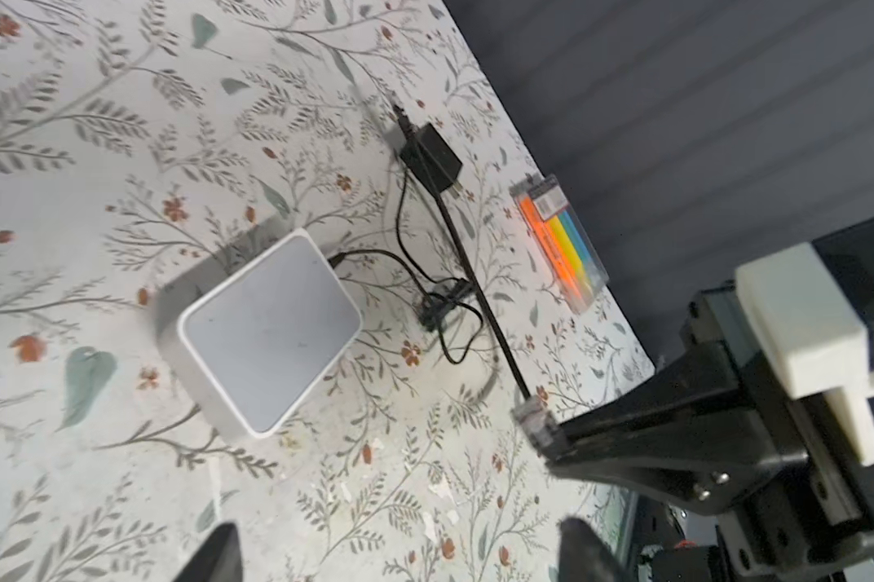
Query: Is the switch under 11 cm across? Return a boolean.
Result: true
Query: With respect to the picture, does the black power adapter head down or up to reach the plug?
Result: down
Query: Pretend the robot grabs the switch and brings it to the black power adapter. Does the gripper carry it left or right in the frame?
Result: right
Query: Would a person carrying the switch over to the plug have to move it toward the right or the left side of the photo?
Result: right
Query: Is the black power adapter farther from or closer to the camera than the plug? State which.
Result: farther
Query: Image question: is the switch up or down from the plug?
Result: up
